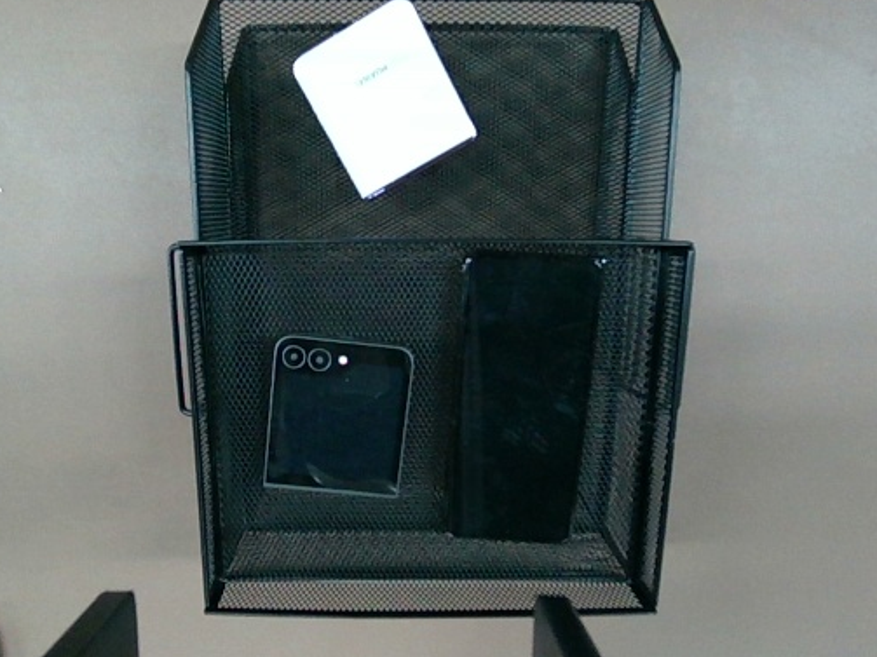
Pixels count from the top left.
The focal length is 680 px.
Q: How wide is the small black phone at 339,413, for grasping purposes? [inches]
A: ~2.7 inches
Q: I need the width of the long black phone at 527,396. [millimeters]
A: ~66 millimeters
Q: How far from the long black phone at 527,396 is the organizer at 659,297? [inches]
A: ~3.4 inches
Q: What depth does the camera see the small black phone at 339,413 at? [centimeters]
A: ~35.6 centimeters
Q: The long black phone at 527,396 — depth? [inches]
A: ~13.9 inches
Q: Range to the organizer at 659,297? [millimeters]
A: ~350 millimeters
